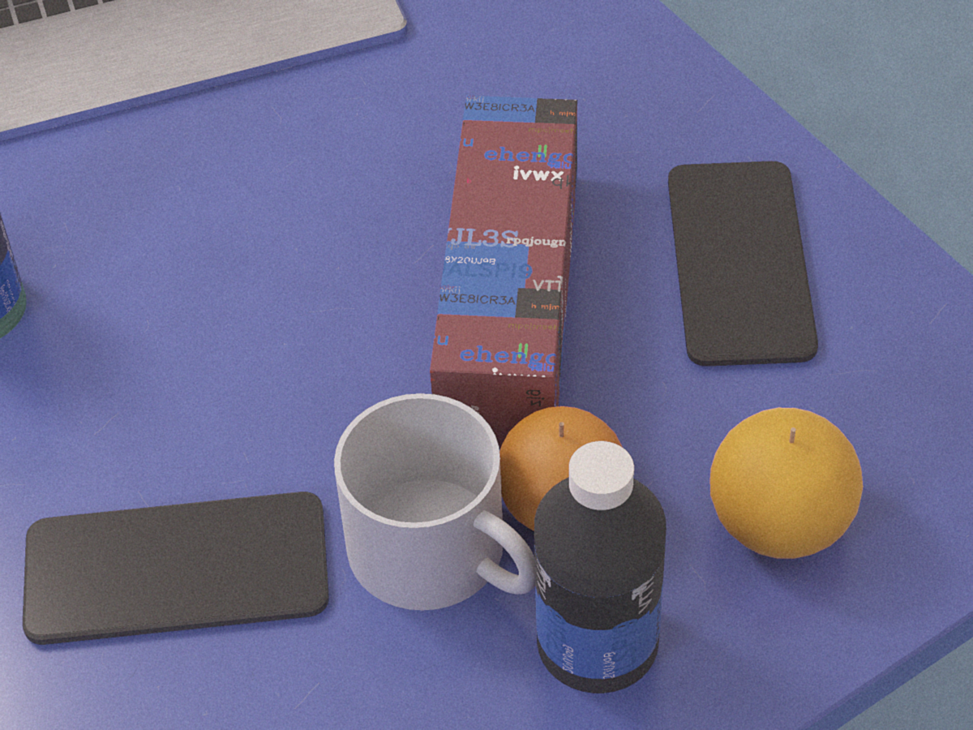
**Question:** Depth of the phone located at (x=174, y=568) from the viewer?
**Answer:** Maybe 111.7 cm.

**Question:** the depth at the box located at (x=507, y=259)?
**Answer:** The box located at (x=507, y=259) sits about 116.8 cm away.

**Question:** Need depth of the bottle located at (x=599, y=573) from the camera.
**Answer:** I'd estimate 98.7 cm.

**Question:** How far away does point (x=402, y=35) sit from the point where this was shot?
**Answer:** I'd estimate 137.9 cm.

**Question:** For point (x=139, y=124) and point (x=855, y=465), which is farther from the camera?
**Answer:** My answer is point (x=139, y=124).

